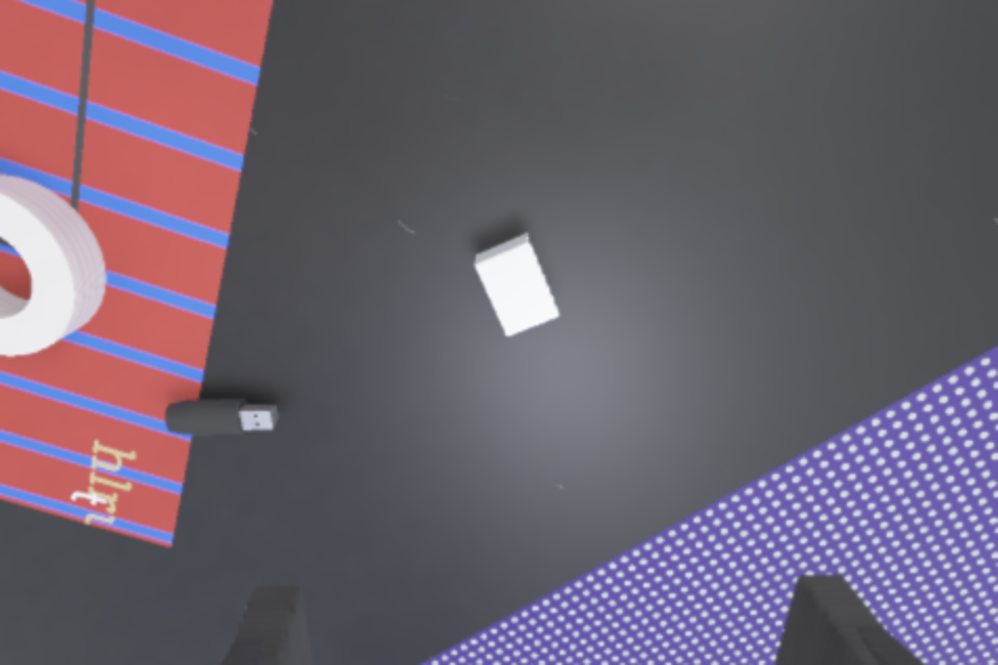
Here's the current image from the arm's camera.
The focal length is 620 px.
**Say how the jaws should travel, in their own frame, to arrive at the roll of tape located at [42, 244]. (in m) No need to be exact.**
left by 0.15 m, up by 0.03 m and forward by 0.14 m

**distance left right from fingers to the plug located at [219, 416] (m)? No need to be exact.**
left by 0.10 m

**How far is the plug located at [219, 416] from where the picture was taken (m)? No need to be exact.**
approx. 0.24 m

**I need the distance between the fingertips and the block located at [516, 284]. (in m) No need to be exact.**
approx. 0.13 m

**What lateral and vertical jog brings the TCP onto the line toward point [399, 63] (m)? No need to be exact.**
left by 0.03 m and up by 0.08 m

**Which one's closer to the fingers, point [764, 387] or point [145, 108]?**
point [764, 387]

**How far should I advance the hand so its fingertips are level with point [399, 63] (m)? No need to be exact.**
approx. 0.15 m

